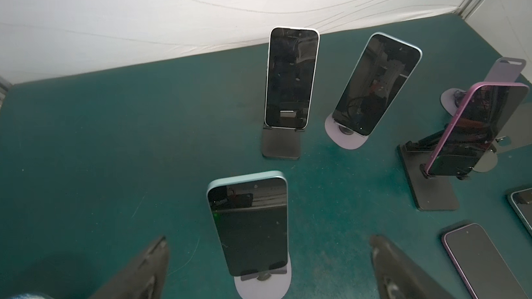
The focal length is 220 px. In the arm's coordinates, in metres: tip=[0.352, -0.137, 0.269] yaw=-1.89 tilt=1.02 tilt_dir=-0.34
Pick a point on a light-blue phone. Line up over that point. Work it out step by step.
Light-blue phone: at (247, 225)
Where the gripper would land: (261, 263)
Gap right in the picture ≈ -0.014 m
Gap up in the picture ≈ 0.028 m
Picture right, in the arm's axes = (cos(yaw), sin(yaw)) = (cos(-1.89), sin(-1.89)) = (-0.314, -0.949)
Picture up, in the arm's axes = (-sin(yaw), cos(yaw)) = (0.949, -0.314)
Move = gap right · picture right + gap up · picture up = -0.014 · (-0.314, -0.949) + 0.028 · (0.949, -0.314) = (0.031, 0.004) m
New position = tip + move = (0.352, -0.137) + (0.031, 0.004) = (0.383, -0.133) m
Length of the move = √(0.031² + 0.004²) = 0.031 m
Lined up already (within 0.02 m)? 0.031 ≥ 0.02, so no
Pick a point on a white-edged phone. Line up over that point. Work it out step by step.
White-edged phone: at (291, 76)
Where the gripper would land: (261, 263)
Gap right in the picture ≈ 0.043 m
Gap up in the picture ≈ 0.226 m
Picture right, in the arm's axes = (cos(yaw), sin(yaw)) = (cos(-1.89), sin(-1.89)) = (-0.314, -0.949)
Picture up, in the arm's axes = (-sin(yaw), cos(yaw)) = (0.949, -0.314)
Move = gap right · picture right + gap up · picture up = 0.043 · (-0.314, -0.949) + 0.226 · (0.949, -0.314) = (0.201, -0.112) m
New position = tip + move = (0.352, -0.137) + (0.201, -0.112) = (0.553, -0.249) m
Length of the move = √(0.201² + (-0.112)²) = 0.230 m
Lined up already (within 0.02 m)? 0.230 ≥ 0.02, so no
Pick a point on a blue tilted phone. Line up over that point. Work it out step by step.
Blue tilted phone: at (377, 83)
Where the gripper would land: (261, 263)
Gap right in the picture ≈ 0.171 m
Gap up in the picture ≈ 0.213 m
Picture right, in the arm's axes = (cos(yaw), sin(yaw)) = (cos(-1.89), sin(-1.89)) = (-0.314, -0.949)
Picture up, in the arm's axes = (-sin(yaw), cos(yaw)) = (0.949, -0.314)
Move = gap right · picture right + gap up · picture up = 0.171 · (-0.314, -0.949) + 0.213 · (0.949, -0.314) = (0.148, -0.229) m
New position = tip + move = (0.352, -0.137) + (0.148, -0.229) = (0.500, -0.366) m
Length of the move = √(0.148² + (-0.229)²) = 0.273 m
Lined up already (within 0.02 m)? 0.273 ≥ 0.02, so no
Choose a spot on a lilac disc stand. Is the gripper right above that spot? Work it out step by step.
Lilac disc stand: at (263, 291)
Where the gripper would land: (261, 263)
Gap right in the picture ≈ 0.004 m
Gap up in the picture ≈ -0.029 m
Picture right, in the arm's axes = (cos(yaw), sin(yaw)) = (cos(-1.89), sin(-1.89)) = (-0.314, -0.949)
Picture up, in the arm's axes = (-sin(yaw), cos(yaw)) = (0.949, -0.314)
Move = gap right · picture right + gap up · picture up = 0.004 · (-0.314, -0.949) + (-0.029) · (0.949, -0.314) = (-0.029, 0.005) m
New position = tip + move = (0.352, -0.137) + (-0.029, 0.005) = (0.323, -0.132) m
Length of the move = √((-0.029)² + 0.005²) = 0.029 m
Lined up (within 0.02 m)? 0.029 ≥ 0.02, so no
